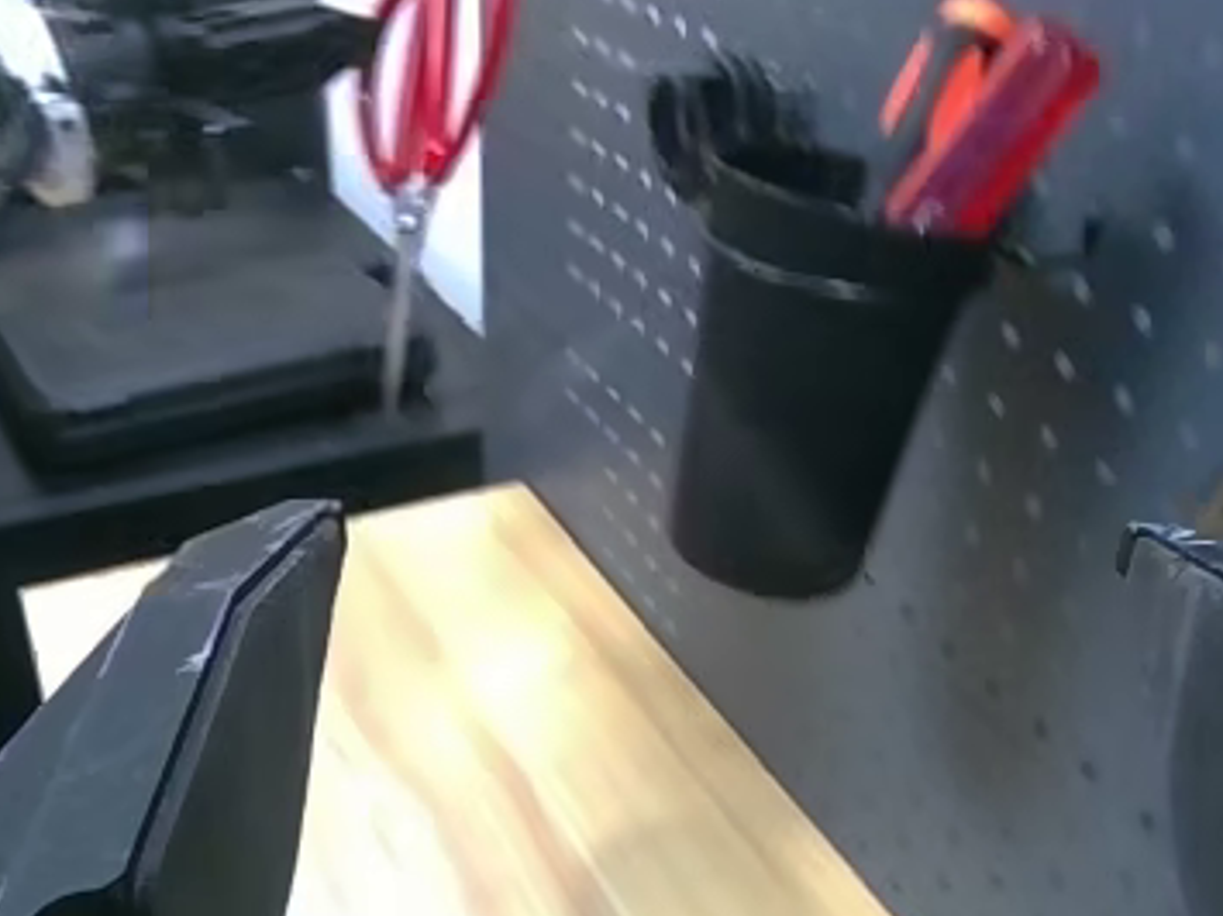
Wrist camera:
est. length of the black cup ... 12.9 centimetres.
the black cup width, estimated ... 6.2 centimetres.
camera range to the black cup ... 34.3 centimetres.
